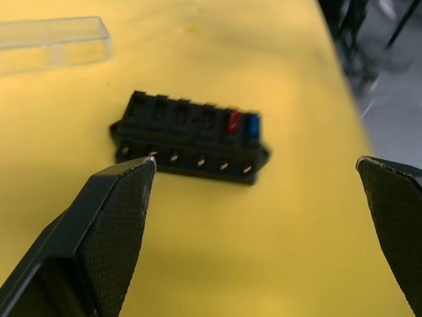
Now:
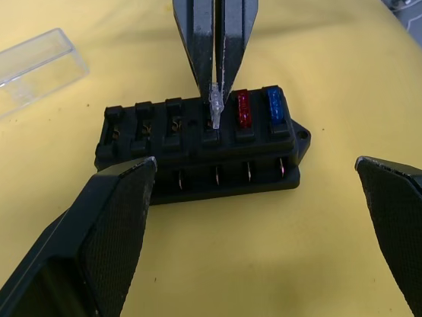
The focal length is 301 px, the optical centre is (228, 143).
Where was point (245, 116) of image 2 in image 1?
[233, 126]
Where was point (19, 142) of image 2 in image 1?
[43, 93]
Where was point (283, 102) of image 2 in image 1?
[259, 125]
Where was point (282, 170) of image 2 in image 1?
[245, 171]
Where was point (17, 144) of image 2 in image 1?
[41, 95]
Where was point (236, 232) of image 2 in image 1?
[202, 204]
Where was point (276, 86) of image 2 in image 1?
[257, 113]
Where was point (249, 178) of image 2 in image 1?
[222, 170]
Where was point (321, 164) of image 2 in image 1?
[273, 176]
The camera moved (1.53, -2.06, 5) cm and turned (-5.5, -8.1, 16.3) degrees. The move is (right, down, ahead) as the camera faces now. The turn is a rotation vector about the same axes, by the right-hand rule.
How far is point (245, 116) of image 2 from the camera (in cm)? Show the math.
Match in image 1: (233, 126)
Lens distortion: small
With the camera's turn undone = (233, 126) rotated by (5.5, 8.1, -16.3) degrees = (266, 90)
Disparity in y = 90 − 116 = -26 px
Pixels from centre = 90 − 143 = -53 px
Depth = (focal length × move down − pixels from centre × move ahead) ÷ disparity = (301 × (-2.06) − (-53) × 5) ÷ (-26) = (-620.06 − (-265)) ÷ (-26) = -355.06 ÷ (-26) = 13.7 cm
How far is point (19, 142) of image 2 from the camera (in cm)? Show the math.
Match in image 1: (43, 93)
Lens distortion: small
With the camera's turn undone = (43, 93) rotated by (5.5, 8.1, -16.3) degrees = (85, 113)
Disparity in x = 85 − 19 = 66 px
Pixels from centre = 85 − 228 = -143 px
Depth = (focal length × move right − pixels from centre × move ahead) ÷ disparity = (301 × 1.53 − (-143) × 5) ÷ 66 = (460.53 − (-715)) ÷ 66 = 1175.53 ÷ 66 = 17.8 cm
